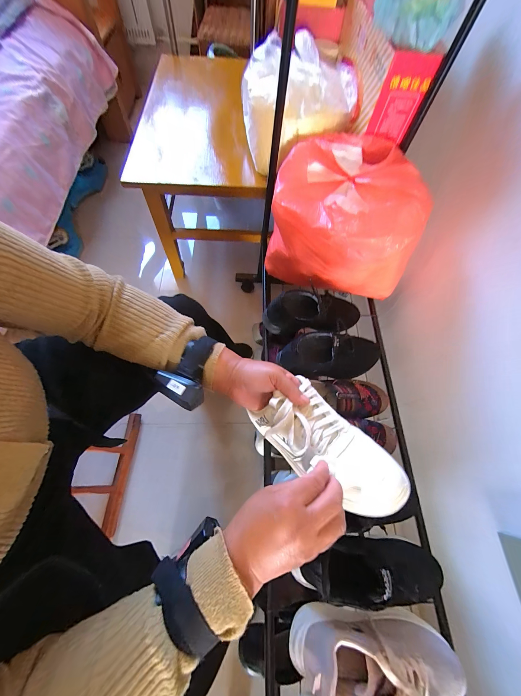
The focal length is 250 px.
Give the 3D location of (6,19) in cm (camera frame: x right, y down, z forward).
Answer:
(-80.0, -103.3, 77.8)

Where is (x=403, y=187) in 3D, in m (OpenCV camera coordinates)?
(0.276, -0.309, 0.477)

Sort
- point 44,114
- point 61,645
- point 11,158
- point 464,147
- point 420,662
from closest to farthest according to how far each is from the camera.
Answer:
point 61,645, point 420,662, point 464,147, point 11,158, point 44,114

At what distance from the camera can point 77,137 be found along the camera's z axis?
829 millimetres

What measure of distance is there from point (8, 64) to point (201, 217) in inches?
32.92

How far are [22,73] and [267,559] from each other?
1.295 meters

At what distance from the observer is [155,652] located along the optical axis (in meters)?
0.199

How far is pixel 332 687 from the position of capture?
1.003ft

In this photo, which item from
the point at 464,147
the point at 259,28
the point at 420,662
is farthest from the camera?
the point at 259,28

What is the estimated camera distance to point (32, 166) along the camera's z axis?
703 millimetres

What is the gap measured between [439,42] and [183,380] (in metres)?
0.697

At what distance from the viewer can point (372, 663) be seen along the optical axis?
0.326 m

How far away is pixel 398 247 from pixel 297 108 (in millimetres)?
373

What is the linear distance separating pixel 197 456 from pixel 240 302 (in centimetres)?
64.5

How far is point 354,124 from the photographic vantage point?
0.593m

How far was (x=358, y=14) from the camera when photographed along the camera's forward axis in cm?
56.3

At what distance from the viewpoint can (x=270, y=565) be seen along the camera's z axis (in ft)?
0.737

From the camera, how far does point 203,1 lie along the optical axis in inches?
41.34

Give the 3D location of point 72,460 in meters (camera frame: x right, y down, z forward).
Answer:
(-0.299, 0.179, 0.393)

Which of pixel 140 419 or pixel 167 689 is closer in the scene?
pixel 167 689

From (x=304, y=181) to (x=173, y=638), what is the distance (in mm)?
685

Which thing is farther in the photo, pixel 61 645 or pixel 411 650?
pixel 411 650

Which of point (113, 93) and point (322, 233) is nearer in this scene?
point (322, 233)
